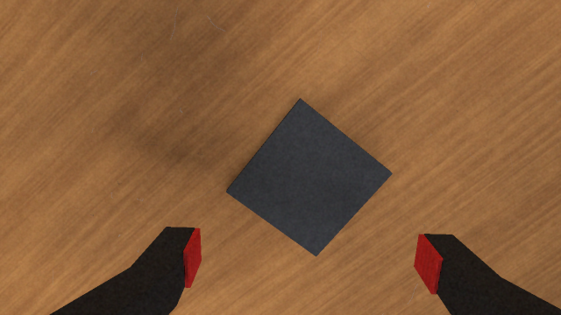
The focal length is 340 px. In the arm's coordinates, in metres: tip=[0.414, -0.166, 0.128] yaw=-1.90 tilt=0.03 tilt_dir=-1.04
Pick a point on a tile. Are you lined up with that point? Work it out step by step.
Tile: pixel (308, 178)
Spot straight below the gripper: (297, 185)
Offset right in the picture ~ 0.005 m
Offset up in the picture ~ 0.004 m
Picture right, in the arm's axes = (cos(yaw), sin(yaw)) = (cos(-1.90), sin(-1.90)) = (-0.323, -0.946)
Picture up, in the arm's axes = (-sin(yaw), cos(yaw)) = (0.946, -0.323)
Move = offset right * picture right + offset up * picture up = 0.005 * (-0.323, -0.946) + 0.004 * (0.946, -0.323) = (0.002, -0.006) m
Target = tip + move = (0.414, -0.166) + (0.002, -0.006) = (0.416, -0.172) m
Length of the move = sqrt(0.002**2 + (-0.006)**2) = 0.006 m
Lined up (within 0.02 m)? 0.006 < 0.02, so yes
